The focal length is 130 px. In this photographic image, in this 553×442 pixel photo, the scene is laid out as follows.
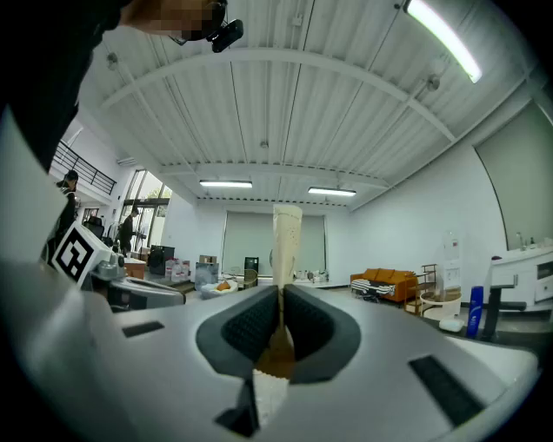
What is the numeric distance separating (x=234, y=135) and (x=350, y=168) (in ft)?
8.07

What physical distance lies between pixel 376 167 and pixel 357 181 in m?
0.53

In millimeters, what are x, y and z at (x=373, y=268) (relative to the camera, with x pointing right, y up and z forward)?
(2960, -1481, 3332)

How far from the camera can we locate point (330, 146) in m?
2.04

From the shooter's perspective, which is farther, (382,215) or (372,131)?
(382,215)

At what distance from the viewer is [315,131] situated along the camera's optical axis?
1.78 meters

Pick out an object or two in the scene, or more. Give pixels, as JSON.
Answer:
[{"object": "tube", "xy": [286, 239]}]

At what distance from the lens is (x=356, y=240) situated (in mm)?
4372

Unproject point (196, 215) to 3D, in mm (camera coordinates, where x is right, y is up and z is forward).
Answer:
(-2947, 188, 4455)

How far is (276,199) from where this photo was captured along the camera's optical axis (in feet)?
14.59

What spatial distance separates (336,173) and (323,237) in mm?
2595

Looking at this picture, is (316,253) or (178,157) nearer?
(178,157)

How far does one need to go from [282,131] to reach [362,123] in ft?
4.11

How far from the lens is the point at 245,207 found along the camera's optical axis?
4.62 meters

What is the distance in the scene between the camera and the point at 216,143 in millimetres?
2063

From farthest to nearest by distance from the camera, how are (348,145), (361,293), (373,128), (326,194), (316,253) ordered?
(316,253) > (326,194) > (361,293) > (348,145) > (373,128)

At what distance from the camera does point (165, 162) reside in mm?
2418

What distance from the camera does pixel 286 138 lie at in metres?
1.97
